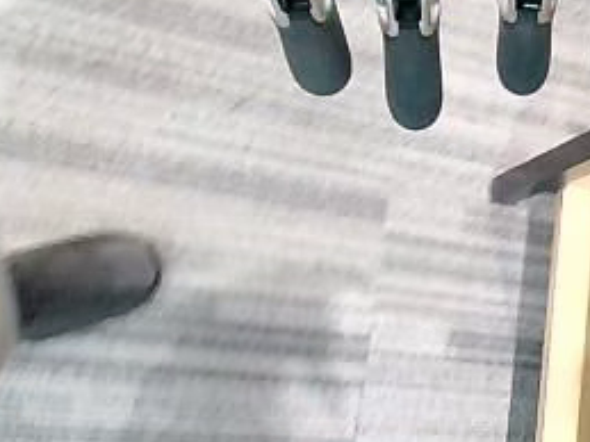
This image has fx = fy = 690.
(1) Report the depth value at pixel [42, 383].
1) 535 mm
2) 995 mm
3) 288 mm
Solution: 1
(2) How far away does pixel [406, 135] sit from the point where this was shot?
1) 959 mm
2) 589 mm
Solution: 2
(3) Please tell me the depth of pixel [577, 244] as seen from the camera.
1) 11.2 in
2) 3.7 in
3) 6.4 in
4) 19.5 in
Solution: 4
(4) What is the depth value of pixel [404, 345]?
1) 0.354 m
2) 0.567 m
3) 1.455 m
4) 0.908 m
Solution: 2
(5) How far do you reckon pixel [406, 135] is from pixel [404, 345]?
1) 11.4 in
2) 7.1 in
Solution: 2
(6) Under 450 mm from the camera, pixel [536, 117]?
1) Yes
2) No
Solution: 2
